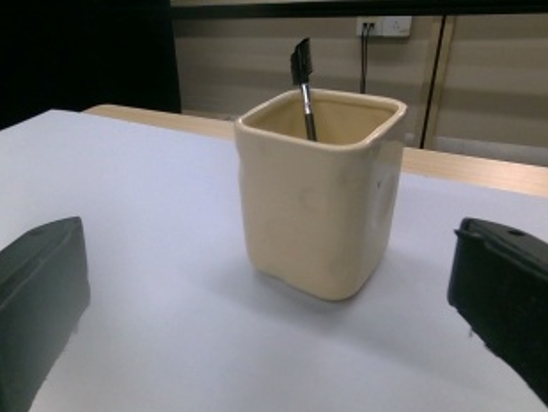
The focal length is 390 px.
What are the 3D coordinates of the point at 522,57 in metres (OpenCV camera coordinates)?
(0.723, -0.435, 1.205)

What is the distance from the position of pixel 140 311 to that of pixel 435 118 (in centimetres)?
137.3

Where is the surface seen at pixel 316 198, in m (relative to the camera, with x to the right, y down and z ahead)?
(0.022, -0.004, 0.204)

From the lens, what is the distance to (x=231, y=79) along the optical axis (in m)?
1.639

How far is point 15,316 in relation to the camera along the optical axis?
0.195 feet

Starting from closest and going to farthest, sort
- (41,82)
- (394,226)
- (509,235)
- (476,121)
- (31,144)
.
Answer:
(509,235), (394,226), (31,144), (41,82), (476,121)

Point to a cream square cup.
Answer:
(320, 199)

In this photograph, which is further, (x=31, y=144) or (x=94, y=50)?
(x=94, y=50)

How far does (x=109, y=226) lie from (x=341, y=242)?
0.214 meters

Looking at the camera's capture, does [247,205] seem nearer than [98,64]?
Yes

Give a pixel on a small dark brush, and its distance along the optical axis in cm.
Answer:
(304, 75), 25.9 cm

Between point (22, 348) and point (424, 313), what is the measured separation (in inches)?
8.90

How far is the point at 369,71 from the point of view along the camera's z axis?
1394 millimetres

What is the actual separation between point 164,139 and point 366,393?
38.7cm

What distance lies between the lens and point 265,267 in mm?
262

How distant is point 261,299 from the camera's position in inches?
9.96

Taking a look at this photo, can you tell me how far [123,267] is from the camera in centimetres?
28.2

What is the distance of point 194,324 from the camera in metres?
0.236

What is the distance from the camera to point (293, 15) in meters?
1.053
